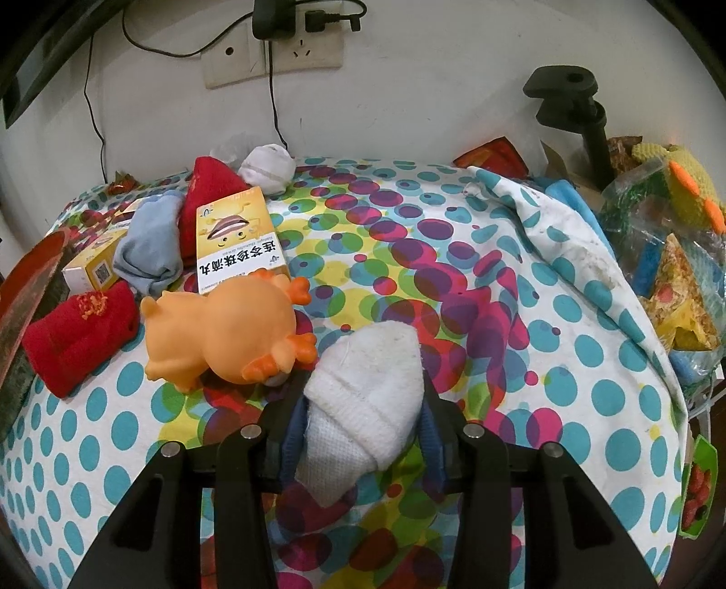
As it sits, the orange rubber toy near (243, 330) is 5 cm tall.
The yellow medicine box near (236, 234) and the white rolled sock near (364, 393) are 12 cm apart.
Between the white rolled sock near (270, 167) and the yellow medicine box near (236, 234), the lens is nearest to the yellow medicine box.
